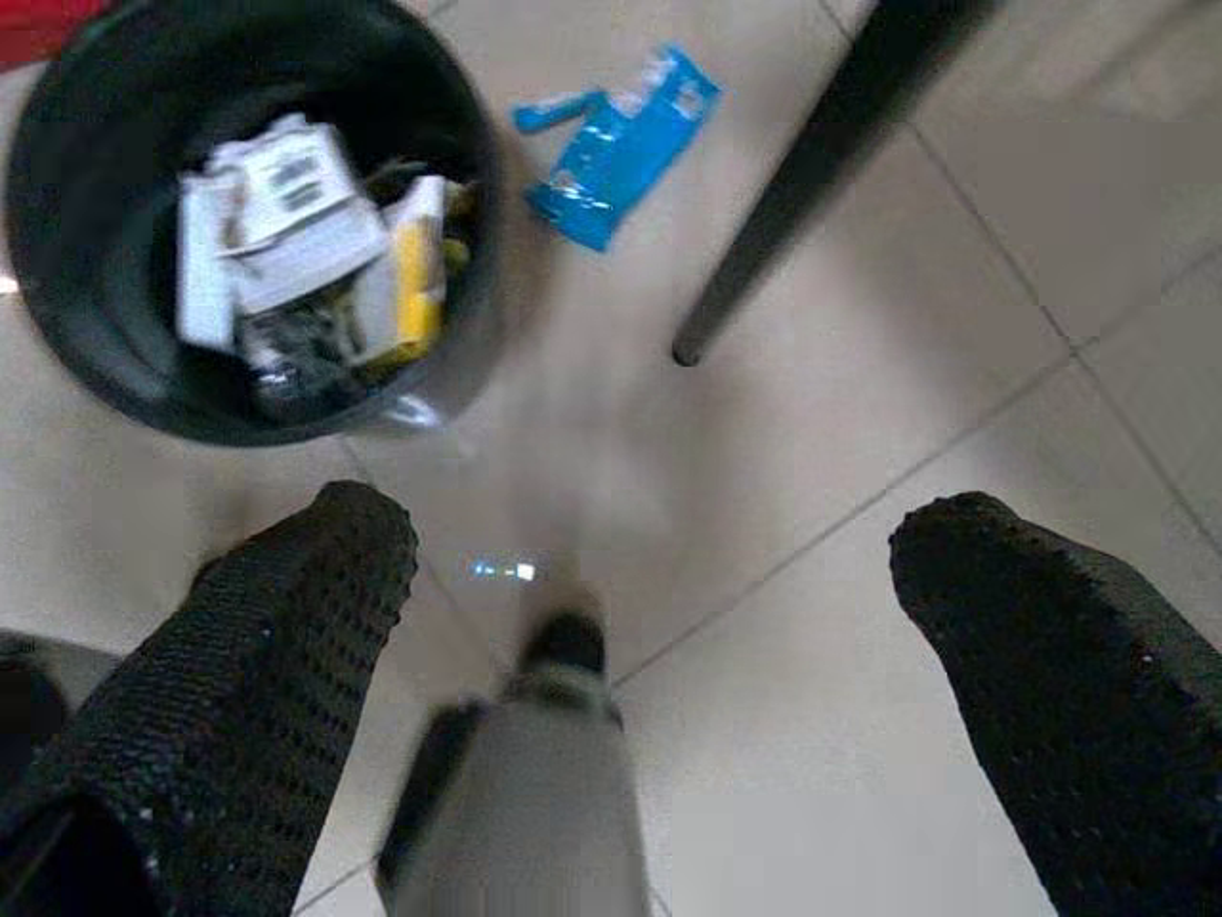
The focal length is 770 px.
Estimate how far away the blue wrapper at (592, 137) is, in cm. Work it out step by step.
True span ≈ 17.9 cm
Edges: (535, 208), (666, 46)
Span in pixels = √((666 - 535)² + (208 - 46)²) = 208 px
Distance from the camera = focal length · true span / span in pixels = 770 · 17.9 / 208 = 66.3 cm
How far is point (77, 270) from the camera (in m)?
0.43
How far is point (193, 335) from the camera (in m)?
0.49
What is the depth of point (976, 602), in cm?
8.7
